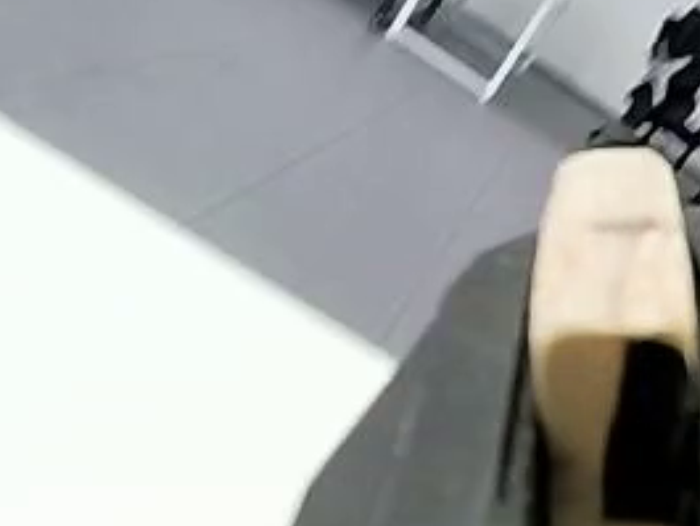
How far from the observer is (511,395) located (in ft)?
0.210

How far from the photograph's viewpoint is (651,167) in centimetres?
7.7

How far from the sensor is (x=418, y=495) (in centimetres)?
6.0

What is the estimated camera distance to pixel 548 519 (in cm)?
6.8

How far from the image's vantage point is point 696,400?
6.1cm

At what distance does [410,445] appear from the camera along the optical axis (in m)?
0.063

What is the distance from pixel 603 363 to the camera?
62mm

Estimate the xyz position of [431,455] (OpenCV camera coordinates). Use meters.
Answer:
(0.006, 0.014, 0.061)

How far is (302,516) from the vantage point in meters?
0.062

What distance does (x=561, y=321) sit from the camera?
0.204 ft
